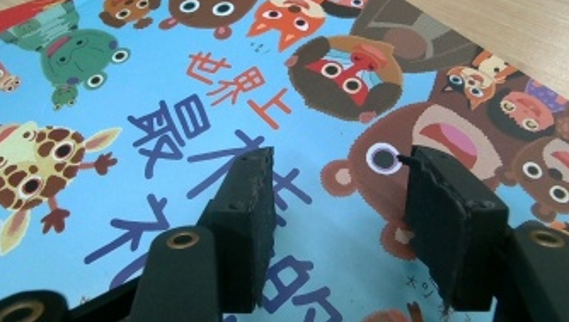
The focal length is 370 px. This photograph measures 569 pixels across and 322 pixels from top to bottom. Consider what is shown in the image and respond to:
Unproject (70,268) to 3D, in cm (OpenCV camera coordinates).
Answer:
(-6.2, 3.1, 11.3)

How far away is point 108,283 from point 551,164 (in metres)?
0.138

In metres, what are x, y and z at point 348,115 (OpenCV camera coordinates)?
(0.023, -0.016, 0.128)

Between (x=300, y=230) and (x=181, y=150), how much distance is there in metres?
0.050

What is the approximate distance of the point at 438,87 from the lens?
130mm

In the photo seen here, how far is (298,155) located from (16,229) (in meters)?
0.092

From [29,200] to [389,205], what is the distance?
4.55 inches

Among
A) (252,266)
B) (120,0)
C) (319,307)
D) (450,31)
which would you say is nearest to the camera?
(252,266)

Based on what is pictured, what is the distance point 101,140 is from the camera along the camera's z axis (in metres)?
0.135

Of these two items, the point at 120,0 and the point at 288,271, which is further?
the point at 120,0

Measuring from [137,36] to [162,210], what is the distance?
8.4 cm

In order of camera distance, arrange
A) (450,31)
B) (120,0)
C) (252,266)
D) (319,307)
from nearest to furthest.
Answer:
(252,266), (319,307), (450,31), (120,0)

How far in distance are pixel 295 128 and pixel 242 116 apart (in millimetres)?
20

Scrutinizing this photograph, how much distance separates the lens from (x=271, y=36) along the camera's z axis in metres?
0.152

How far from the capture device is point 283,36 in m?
0.151

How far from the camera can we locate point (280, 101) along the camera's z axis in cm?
13.5

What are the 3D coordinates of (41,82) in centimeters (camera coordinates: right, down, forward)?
(-9.6, -3.1, 15.3)

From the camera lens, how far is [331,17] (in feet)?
0.504

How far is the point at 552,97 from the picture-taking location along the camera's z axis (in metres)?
0.122

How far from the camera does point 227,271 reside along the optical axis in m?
0.072

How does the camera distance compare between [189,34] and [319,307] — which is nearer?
[319,307]

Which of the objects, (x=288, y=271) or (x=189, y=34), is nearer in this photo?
(x=288, y=271)

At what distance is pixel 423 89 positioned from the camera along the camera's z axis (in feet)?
0.428
